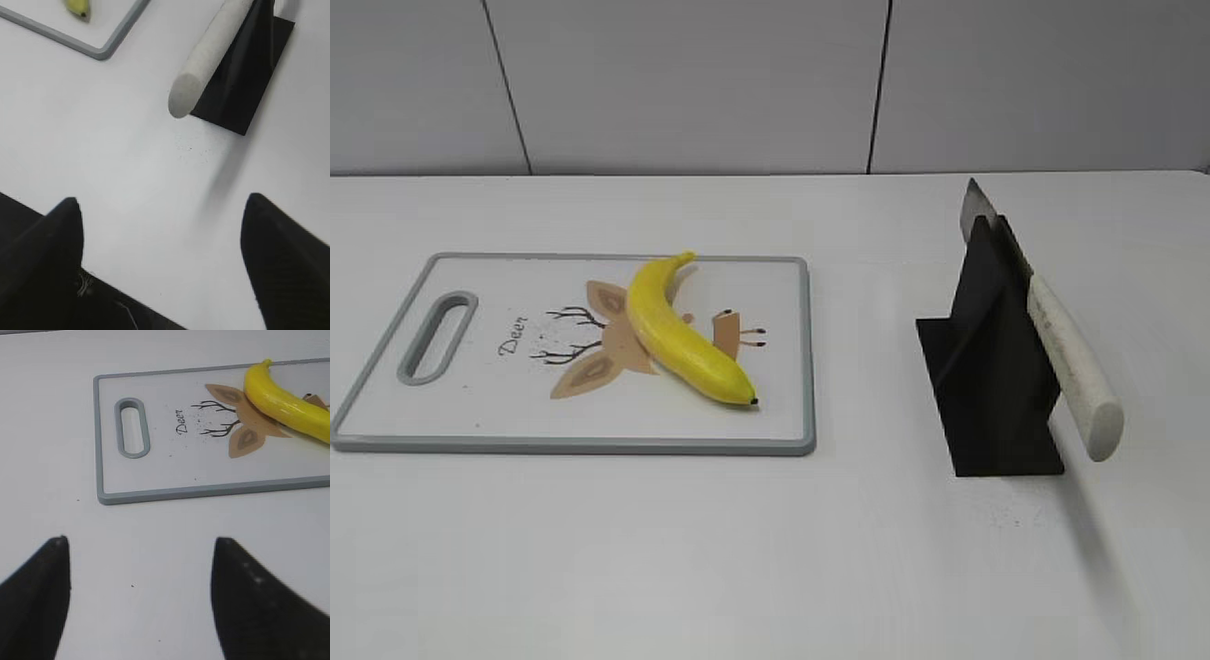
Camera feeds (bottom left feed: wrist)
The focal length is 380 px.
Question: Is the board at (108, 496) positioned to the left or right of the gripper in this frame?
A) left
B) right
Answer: A)

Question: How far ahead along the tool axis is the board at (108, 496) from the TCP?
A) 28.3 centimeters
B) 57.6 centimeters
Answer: A)

